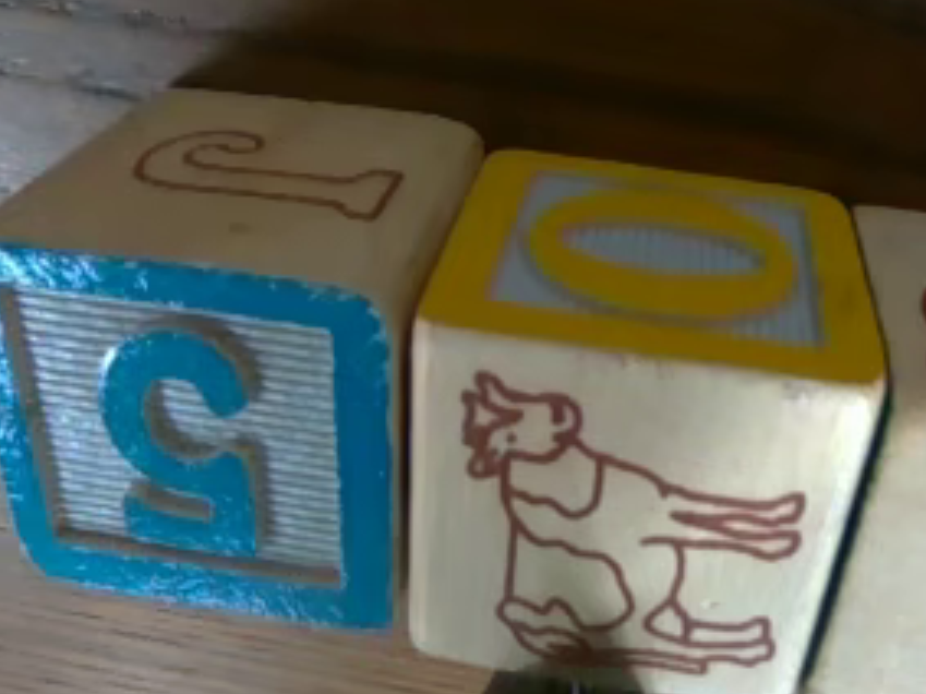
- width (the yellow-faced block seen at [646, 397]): 2.8 cm
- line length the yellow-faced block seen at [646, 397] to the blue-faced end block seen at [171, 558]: 3.9 cm
